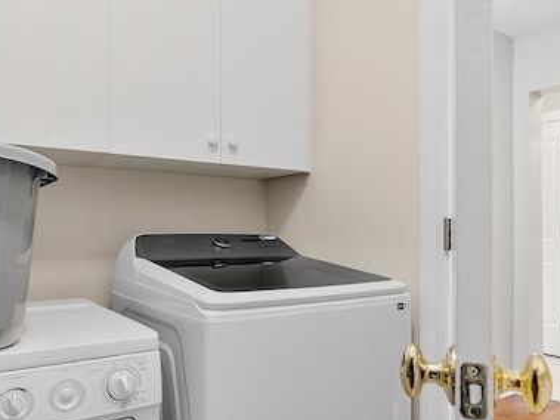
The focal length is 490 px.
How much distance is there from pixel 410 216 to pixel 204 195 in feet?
2.78

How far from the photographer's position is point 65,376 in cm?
97

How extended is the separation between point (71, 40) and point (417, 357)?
130 cm

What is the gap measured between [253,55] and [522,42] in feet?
4.17

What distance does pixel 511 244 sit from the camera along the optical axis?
101 inches

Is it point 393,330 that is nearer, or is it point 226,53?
point 393,330

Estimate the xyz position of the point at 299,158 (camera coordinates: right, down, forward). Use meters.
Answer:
(0.07, -0.19, 1.90)

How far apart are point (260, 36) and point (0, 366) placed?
137cm

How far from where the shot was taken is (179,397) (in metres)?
1.20

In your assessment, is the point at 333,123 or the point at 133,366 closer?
the point at 133,366

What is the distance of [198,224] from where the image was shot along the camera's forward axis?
1.98 m

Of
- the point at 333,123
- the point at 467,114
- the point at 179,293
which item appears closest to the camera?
the point at 467,114

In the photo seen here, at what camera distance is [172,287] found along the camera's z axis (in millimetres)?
1273

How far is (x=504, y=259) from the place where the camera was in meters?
2.25

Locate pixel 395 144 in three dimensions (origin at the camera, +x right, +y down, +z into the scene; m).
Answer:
(0.37, -0.21, 1.63)

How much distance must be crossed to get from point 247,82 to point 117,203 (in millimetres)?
649

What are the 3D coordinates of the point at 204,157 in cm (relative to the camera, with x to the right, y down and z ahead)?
(-26, -18, 166)

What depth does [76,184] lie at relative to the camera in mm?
1697

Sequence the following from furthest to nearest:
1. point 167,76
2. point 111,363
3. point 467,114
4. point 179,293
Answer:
point 167,76 > point 179,293 > point 111,363 > point 467,114

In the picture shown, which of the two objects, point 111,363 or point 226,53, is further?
point 226,53

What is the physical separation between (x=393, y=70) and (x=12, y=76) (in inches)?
45.4

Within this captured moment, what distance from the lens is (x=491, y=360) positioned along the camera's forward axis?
508 millimetres

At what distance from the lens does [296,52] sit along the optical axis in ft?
6.24
